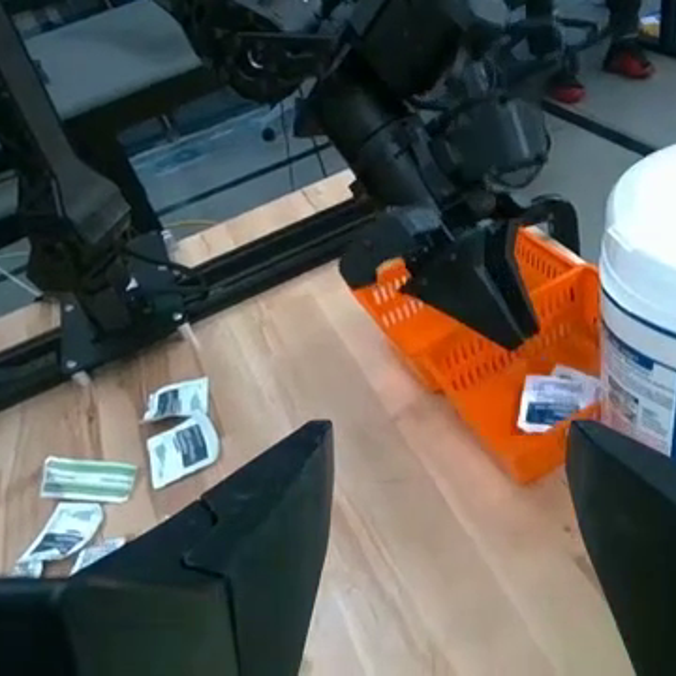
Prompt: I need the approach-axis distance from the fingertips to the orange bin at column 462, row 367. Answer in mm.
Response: 320 mm

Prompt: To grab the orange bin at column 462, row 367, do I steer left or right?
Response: right

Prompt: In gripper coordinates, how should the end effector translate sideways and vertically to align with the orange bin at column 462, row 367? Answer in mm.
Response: right 35 mm and down 123 mm

